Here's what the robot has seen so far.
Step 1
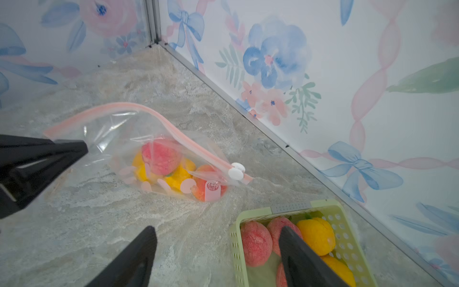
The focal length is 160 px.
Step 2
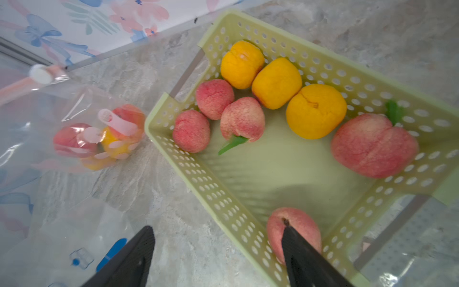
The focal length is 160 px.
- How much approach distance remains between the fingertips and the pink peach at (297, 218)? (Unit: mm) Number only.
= 70
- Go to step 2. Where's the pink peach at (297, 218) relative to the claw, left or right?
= right
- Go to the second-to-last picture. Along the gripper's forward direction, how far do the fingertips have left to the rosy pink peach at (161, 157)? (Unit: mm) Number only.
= 144
